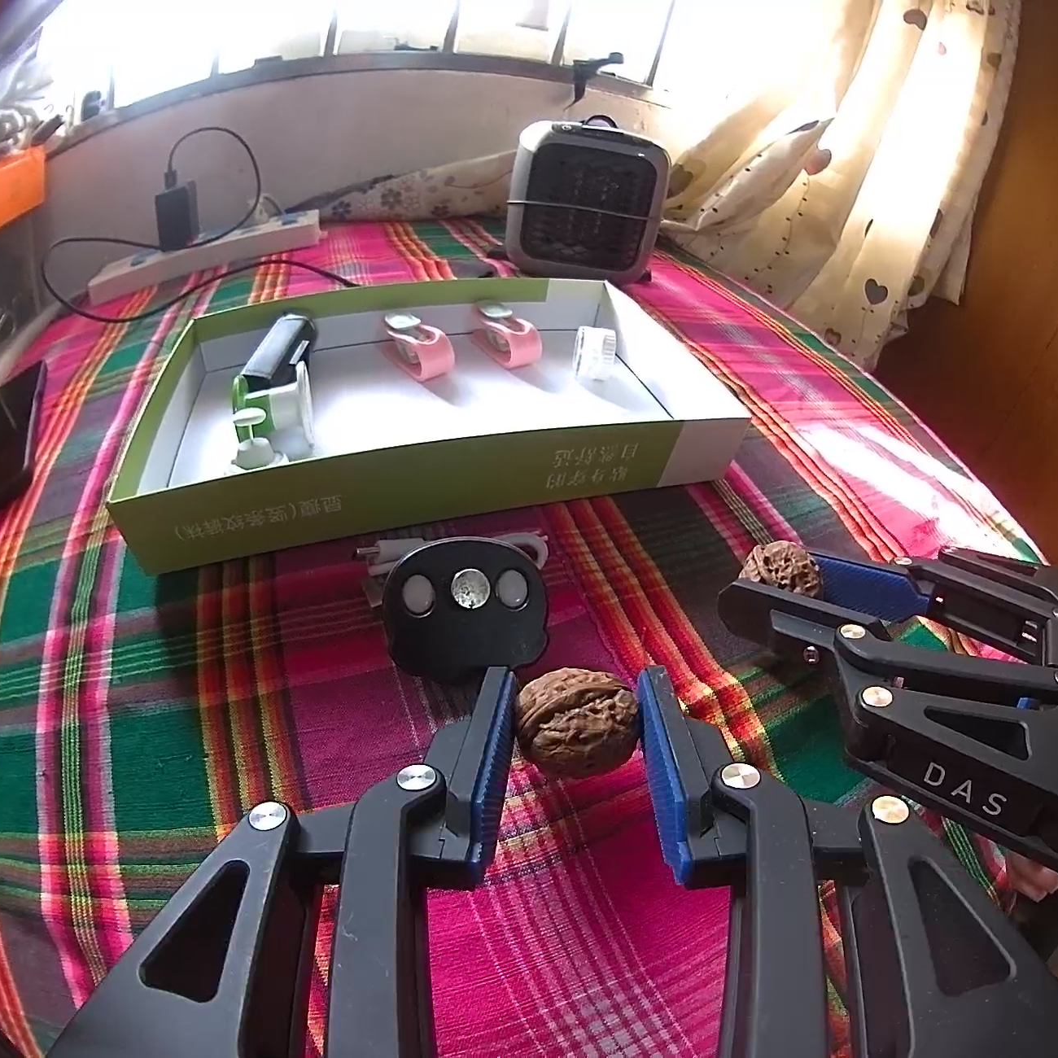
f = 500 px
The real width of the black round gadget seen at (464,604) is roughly 0.045 meters.
